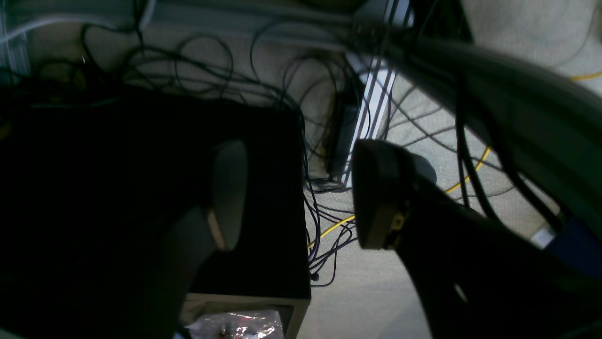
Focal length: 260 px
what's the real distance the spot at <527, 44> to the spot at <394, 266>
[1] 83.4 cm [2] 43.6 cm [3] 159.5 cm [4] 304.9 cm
[1]
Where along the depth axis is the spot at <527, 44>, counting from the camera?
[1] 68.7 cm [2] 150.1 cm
[1]
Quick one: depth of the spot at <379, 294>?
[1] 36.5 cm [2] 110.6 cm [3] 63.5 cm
[2]
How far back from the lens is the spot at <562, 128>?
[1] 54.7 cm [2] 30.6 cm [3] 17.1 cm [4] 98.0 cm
[3]
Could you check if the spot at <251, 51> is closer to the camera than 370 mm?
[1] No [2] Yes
[1]
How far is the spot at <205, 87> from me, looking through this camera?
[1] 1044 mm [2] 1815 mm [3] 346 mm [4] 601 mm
[4]
